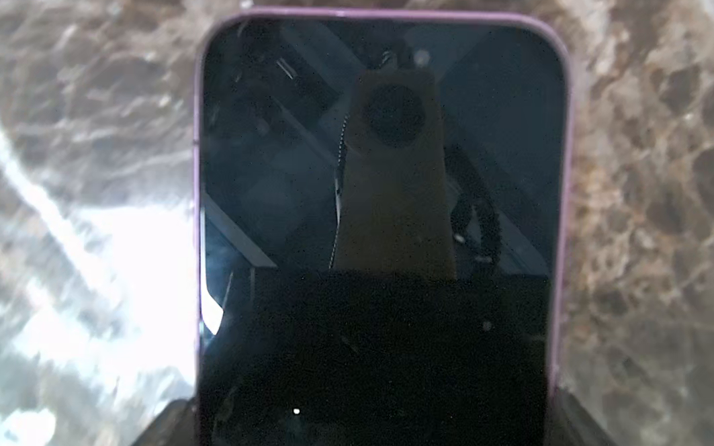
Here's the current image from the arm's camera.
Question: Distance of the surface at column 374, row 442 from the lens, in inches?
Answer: 3.7 inches

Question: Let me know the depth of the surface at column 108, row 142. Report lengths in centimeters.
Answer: 10.4 centimeters

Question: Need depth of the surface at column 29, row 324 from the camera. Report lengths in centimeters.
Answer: 11.5 centimeters

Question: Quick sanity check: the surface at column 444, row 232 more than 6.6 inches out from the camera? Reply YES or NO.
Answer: NO

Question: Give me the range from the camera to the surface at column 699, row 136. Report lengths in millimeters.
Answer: 93 millimeters

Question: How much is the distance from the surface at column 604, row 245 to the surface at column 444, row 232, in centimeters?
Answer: 3.9 centimeters

